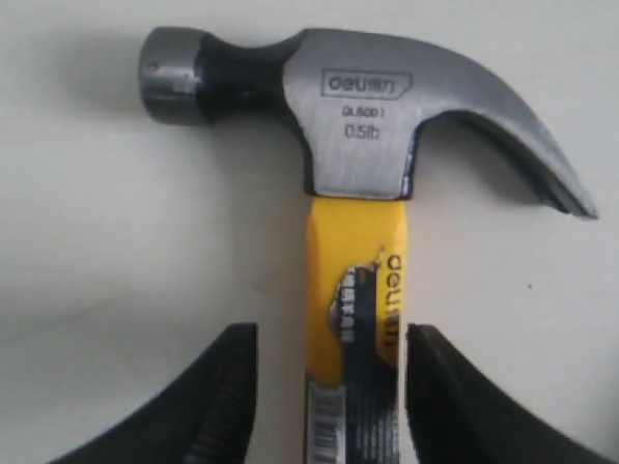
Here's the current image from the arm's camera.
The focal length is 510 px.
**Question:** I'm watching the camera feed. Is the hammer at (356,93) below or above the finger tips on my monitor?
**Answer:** Above.

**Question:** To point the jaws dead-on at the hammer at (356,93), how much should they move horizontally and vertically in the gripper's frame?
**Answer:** Right 0.2 in; up 2.3 in.

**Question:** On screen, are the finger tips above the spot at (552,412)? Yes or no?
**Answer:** Yes.

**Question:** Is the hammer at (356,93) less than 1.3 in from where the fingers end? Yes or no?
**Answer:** No.

